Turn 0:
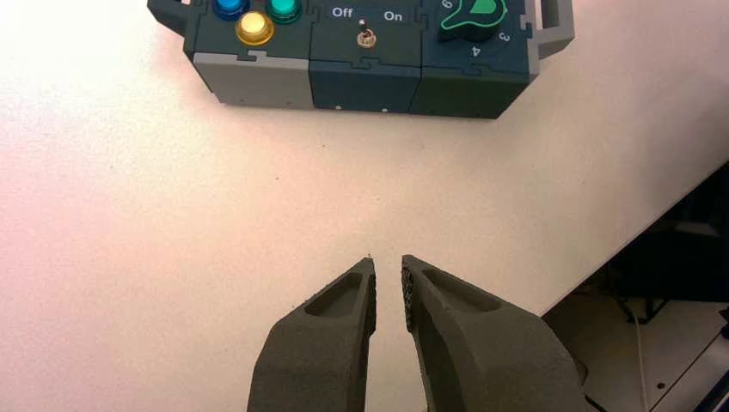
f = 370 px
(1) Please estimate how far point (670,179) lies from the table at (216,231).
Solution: 50.5 cm
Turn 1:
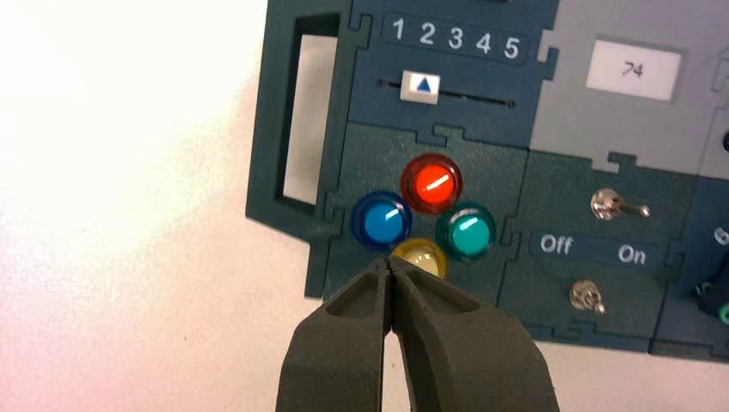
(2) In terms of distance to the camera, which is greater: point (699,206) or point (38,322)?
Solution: point (38,322)
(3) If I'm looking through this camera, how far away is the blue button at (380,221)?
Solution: 19.5 cm
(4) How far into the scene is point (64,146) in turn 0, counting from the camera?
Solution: 38.6 cm
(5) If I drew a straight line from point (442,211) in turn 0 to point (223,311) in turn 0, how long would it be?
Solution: 24.5 cm
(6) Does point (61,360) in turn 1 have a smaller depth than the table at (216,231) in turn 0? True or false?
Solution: true
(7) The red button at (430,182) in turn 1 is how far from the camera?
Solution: 19.4 cm
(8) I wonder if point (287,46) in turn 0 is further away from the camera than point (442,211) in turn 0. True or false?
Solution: false
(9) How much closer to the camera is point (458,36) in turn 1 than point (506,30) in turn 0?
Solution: 15.2 cm
